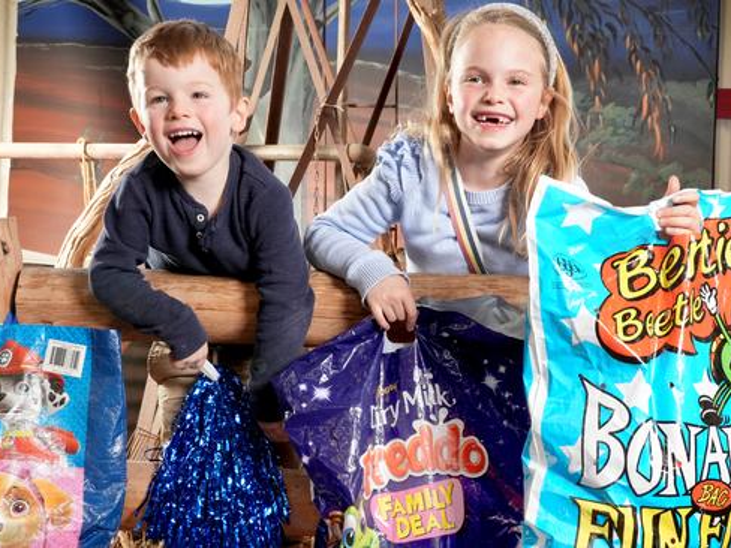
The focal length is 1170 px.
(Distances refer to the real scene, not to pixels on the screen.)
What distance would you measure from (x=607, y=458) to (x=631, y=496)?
0.05 m

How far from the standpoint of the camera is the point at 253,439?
1649 mm

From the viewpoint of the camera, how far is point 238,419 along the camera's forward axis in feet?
5.37

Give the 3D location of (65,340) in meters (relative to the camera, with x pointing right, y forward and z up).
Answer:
(-0.41, 1.58, -0.09)

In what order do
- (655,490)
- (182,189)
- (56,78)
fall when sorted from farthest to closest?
(56,78) > (182,189) > (655,490)

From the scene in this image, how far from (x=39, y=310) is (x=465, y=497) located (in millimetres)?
644

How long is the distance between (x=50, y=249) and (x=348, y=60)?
219cm

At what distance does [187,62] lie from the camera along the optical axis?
1.55 m

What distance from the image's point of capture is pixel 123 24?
475cm

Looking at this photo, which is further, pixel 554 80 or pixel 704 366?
pixel 554 80

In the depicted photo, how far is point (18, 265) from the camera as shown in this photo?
5.43 feet

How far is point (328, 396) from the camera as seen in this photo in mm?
1544

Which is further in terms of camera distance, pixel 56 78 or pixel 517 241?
pixel 56 78

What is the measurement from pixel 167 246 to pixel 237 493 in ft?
1.18

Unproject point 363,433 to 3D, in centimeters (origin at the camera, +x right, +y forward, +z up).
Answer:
(0, 153, -21)

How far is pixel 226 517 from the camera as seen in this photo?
1.58 m

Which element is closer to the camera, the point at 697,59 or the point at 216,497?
the point at 216,497

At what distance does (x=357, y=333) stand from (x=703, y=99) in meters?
3.65

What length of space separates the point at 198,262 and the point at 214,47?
0.31 m

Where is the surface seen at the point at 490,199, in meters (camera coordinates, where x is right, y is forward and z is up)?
(0.19, 1.76, 0.11)

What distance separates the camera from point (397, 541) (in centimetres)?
151

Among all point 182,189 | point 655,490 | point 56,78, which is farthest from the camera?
point 56,78

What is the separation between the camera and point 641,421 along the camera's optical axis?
4.51 feet
